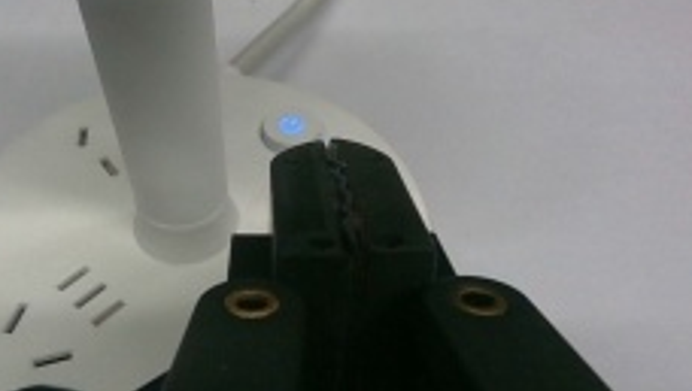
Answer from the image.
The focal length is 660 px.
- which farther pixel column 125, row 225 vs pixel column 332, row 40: pixel column 332, row 40
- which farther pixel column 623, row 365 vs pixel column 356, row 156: pixel column 623, row 365
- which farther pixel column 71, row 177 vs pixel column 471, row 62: pixel column 471, row 62
